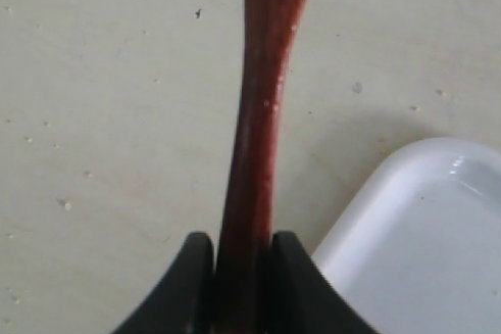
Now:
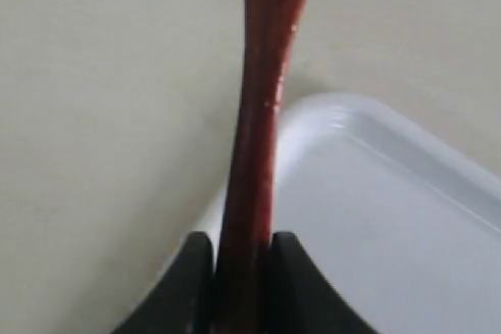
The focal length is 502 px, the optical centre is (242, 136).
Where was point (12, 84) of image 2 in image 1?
[132, 119]
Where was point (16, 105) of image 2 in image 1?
[134, 139]
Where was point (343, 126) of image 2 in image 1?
[453, 172]
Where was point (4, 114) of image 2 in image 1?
[123, 147]
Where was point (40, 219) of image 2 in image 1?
[149, 246]
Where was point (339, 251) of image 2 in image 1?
[444, 300]
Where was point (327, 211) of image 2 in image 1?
[432, 258]
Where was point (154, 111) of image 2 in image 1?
hidden
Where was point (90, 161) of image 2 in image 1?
[198, 194]
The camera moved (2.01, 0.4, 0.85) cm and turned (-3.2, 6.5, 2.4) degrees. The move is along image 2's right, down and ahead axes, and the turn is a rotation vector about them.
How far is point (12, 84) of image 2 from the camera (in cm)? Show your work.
In image 1: (132, 119)
Lens distortion: small
Without the rotation = (132, 119) rotated by (3.2, -6.5, -2.4) degrees = (69, 96)
Disparity in x = 69 − 12 = 57 px
Pixels from centre = 69 − 242 = -173 px
Depth = (focal length × move right − pixels from centre × move ahead) ÷ disparity = (502 × 2.01 − (-173) × 0.85) ÷ 57 = (1009.02 − (-147.05)) ÷ 57 = 1156.07 ÷ 57 = 20.3 cm
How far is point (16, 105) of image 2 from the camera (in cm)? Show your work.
In image 1: (134, 139)
Lens distortion: small
Without the rotation = (134, 139) rotated by (3.2, -6.5, -2.4) degrees = (72, 116)
Disparity in x = 72 − 16 = 56 px
Pixels from centre = 72 − 242 = -170 px
Depth = (focal length × move right − pixels from centre × move ahead) ÷ disparity = (502 × 2.01 − (-170) × 0.85) ÷ 56 = (1009.02 − (-144.5)) ÷ 56 = 1153.52 ÷ 56 = 20.6 cm
